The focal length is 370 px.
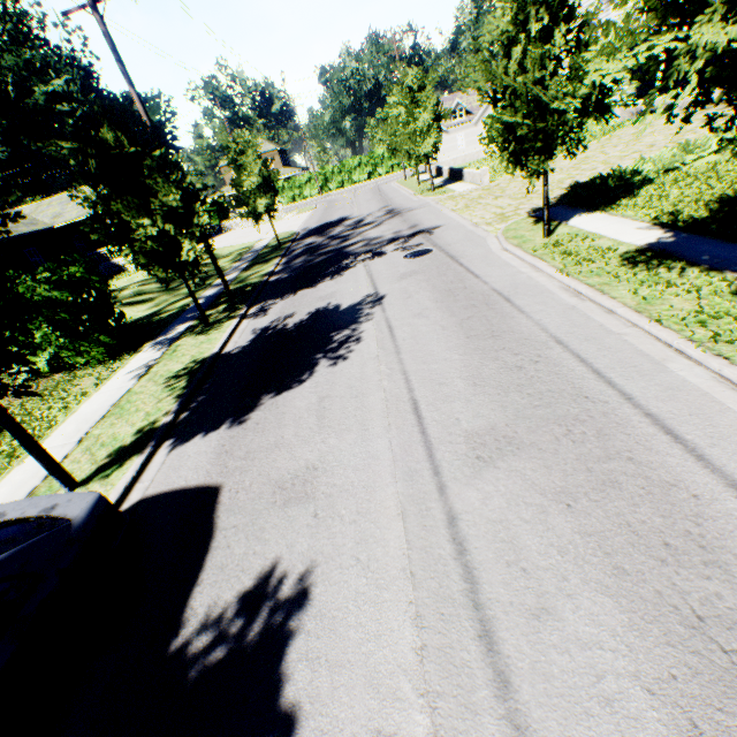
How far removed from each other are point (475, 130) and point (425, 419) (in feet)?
224

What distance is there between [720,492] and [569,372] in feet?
7.85

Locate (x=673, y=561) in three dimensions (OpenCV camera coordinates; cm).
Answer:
(261, 165, 316)

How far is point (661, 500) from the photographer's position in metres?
3.62

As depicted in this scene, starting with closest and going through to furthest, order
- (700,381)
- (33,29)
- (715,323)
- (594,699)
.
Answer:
(594,699) < (700,381) < (715,323) < (33,29)

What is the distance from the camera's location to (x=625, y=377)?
17.2 ft

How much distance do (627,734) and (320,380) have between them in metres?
6.08

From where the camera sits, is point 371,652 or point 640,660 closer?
point 640,660

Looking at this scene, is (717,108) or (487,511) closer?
(487,511)

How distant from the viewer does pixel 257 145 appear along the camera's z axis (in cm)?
1928

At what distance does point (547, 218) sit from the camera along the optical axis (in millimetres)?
10641

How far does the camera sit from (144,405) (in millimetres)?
8391

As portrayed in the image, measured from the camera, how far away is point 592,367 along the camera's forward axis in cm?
559

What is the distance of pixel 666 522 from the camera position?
3.44 meters

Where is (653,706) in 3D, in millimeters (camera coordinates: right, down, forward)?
(1912, 2268, 2473)

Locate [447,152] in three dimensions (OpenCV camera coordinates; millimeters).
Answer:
(12978, -35522, 60625)

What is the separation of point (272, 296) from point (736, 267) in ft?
41.5

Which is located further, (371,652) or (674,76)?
(674,76)

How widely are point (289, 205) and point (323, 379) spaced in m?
52.1

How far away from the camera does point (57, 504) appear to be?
4188 millimetres

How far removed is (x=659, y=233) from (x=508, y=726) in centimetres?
1062

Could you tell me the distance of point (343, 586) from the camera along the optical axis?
147 inches

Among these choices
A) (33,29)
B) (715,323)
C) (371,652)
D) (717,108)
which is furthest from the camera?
(33,29)
